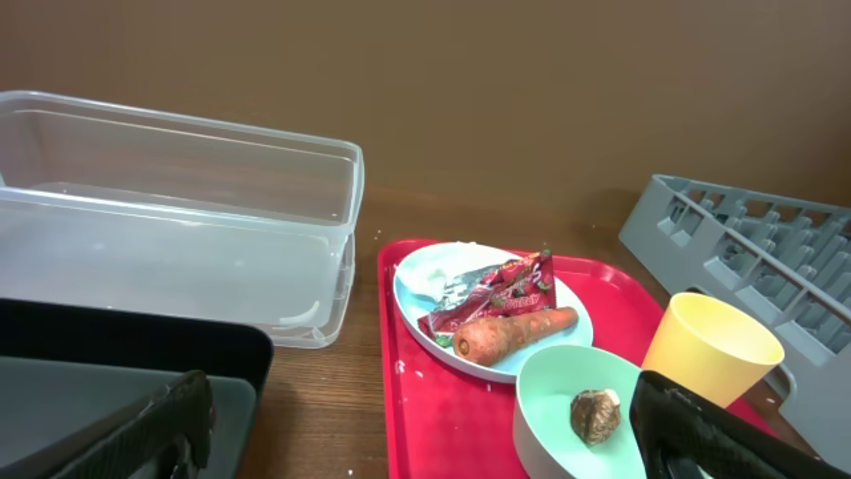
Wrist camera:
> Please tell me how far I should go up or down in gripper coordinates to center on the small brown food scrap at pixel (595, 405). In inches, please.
Down: 6 inches.
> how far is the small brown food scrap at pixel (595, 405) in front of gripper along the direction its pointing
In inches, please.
6 inches.
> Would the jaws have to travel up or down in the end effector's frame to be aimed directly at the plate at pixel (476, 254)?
Down.
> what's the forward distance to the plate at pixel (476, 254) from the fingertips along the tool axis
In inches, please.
13 inches.
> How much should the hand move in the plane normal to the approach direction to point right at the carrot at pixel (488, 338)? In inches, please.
Right: 2 inches, down: 5 inches.
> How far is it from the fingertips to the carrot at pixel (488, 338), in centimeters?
23 centimeters.
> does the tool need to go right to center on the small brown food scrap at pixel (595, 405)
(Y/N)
Y.
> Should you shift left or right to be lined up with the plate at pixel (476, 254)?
Right.
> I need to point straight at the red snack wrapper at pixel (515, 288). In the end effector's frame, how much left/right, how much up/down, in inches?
Right: 3 inches, down: 5 inches.
